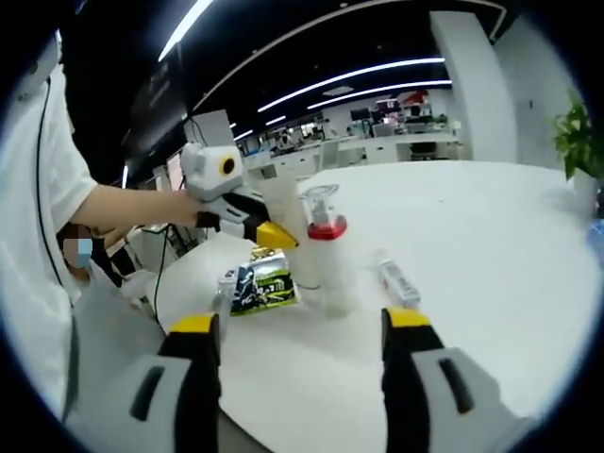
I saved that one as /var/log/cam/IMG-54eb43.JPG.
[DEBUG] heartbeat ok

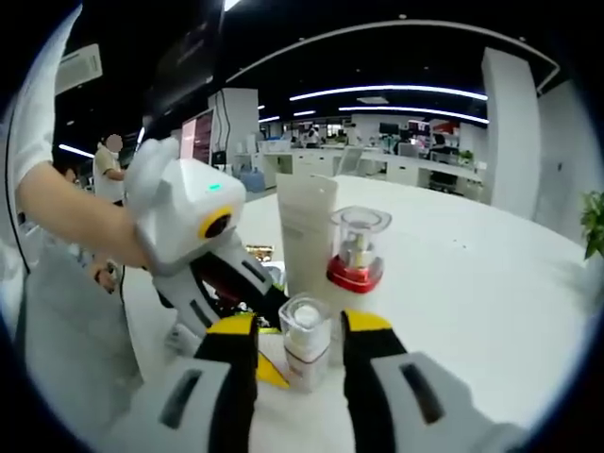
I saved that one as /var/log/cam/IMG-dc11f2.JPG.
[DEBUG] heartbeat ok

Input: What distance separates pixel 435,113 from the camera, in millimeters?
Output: roughly 3943mm
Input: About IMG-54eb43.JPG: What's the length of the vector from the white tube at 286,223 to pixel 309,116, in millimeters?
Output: roughly 5749mm
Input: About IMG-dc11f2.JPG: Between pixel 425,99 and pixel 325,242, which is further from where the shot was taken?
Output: pixel 425,99
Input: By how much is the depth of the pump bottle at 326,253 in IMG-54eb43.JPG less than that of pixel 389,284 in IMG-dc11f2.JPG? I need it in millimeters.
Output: 79mm
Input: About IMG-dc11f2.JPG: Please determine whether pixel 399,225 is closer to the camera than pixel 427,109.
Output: yes
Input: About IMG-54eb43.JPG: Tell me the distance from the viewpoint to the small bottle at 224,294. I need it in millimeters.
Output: roughly 311mm
